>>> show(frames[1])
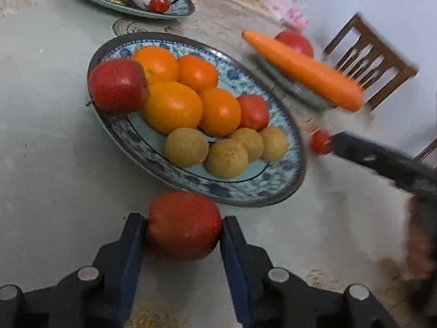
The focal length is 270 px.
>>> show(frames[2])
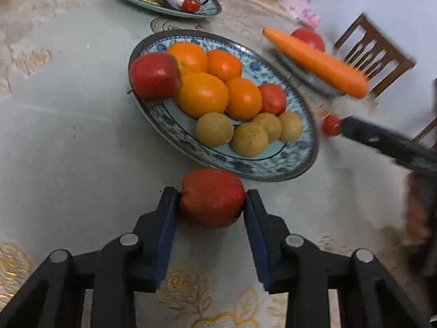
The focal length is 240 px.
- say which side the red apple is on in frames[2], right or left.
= right
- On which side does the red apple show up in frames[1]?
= right
